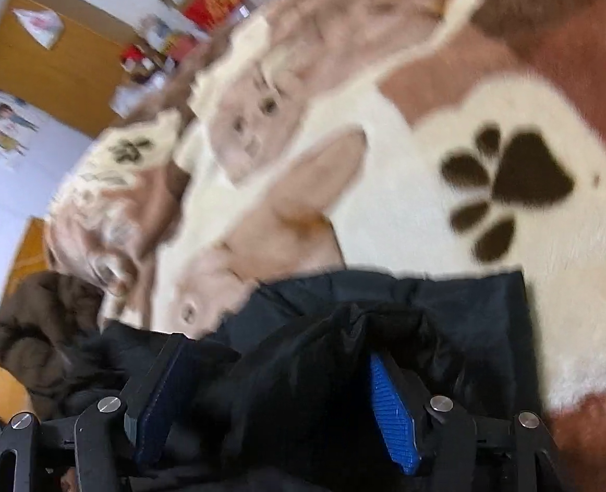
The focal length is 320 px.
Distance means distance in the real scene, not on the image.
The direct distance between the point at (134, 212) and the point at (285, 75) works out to 0.450 meters.
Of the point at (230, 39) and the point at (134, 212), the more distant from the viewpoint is the point at (230, 39).
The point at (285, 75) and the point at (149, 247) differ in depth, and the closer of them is the point at (285, 75).
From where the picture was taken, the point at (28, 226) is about 1.286 meters away.
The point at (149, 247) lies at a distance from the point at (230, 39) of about 0.634 meters.
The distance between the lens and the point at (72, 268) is 0.768 meters.
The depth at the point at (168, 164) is 0.669 meters.
